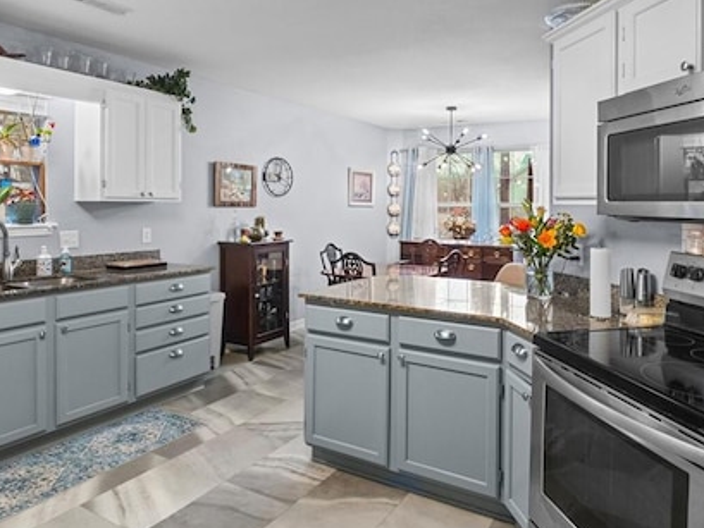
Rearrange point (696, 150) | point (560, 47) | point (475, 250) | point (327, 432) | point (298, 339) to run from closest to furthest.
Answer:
point (696, 150) < point (560, 47) < point (327, 432) < point (298, 339) < point (475, 250)

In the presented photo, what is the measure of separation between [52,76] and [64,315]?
1.55 m

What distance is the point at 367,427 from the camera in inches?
110

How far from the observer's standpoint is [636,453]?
4.73 ft

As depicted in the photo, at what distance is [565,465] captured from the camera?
71.0 inches

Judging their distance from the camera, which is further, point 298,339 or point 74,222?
point 298,339

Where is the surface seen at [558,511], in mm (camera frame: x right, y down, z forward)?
(687, 819, 1829)

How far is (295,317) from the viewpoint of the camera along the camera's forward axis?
647 cm

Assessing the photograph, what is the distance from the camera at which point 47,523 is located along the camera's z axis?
8.54ft

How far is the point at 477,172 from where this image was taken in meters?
7.72

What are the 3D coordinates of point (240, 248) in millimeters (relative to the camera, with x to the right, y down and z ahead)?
(-1029, -151, 5326)

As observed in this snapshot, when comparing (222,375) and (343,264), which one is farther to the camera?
(343,264)

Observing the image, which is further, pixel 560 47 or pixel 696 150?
pixel 560 47

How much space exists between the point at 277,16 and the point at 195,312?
7.40 feet

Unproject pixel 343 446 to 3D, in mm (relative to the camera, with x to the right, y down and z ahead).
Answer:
(-35, 928, 2902)

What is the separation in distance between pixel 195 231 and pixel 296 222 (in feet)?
4.94

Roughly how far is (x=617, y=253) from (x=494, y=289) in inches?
27.9

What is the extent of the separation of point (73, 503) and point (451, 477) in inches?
69.8

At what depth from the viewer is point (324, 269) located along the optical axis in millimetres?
6866

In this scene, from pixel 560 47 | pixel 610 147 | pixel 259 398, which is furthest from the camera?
pixel 259 398

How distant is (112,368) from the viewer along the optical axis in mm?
3784

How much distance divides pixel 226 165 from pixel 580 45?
3.80 m

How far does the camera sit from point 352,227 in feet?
24.6
